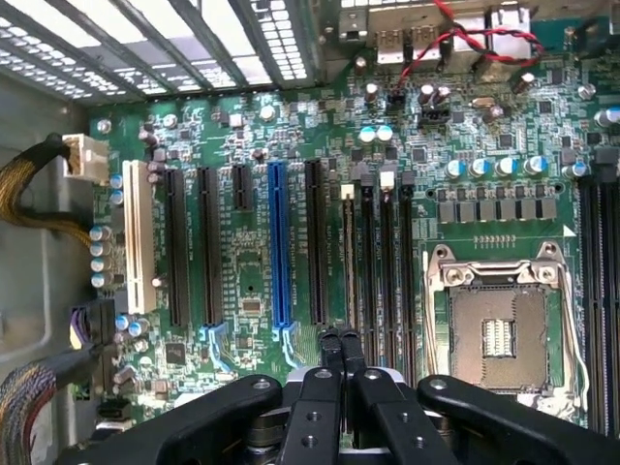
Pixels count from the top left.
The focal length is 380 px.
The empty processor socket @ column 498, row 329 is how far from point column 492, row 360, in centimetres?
1.7
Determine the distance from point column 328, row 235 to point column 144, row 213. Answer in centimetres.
10.6
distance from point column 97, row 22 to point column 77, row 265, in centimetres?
13.9
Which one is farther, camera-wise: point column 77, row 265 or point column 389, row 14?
point column 77, row 265
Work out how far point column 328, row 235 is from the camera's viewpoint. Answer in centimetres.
21.5
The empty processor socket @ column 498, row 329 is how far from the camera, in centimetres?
20.5
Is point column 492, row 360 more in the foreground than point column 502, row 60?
no
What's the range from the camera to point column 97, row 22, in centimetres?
14.6
